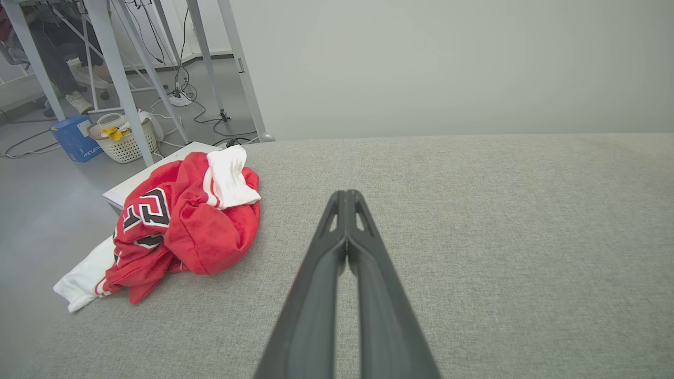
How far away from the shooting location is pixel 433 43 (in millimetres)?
509

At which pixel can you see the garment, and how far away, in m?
(194, 226), 0.198 m

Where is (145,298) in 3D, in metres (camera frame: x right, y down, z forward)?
(-0.175, 0.107, 0.226)

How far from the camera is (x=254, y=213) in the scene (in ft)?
0.915

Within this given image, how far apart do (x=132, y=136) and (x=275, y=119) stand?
0.763 m

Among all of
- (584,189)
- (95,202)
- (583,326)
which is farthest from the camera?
(95,202)

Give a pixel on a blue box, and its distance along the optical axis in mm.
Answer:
(74, 138), 1045 mm

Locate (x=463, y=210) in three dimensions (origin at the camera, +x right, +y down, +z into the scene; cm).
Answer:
(13.2, 3.1, 26.9)

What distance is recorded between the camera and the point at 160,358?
0.185 meters

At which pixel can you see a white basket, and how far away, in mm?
[124, 141], 993 mm

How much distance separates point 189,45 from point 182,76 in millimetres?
799

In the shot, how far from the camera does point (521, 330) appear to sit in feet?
0.590

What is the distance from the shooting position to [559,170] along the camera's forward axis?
0.313 meters

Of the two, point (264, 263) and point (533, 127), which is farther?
point (533, 127)

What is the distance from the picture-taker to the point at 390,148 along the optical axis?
39.0cm

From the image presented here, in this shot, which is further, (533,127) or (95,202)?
(95,202)

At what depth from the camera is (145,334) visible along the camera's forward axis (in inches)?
7.89

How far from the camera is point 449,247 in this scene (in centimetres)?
23.7

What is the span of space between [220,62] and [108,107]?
103.3 centimetres

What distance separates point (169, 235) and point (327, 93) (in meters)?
0.491
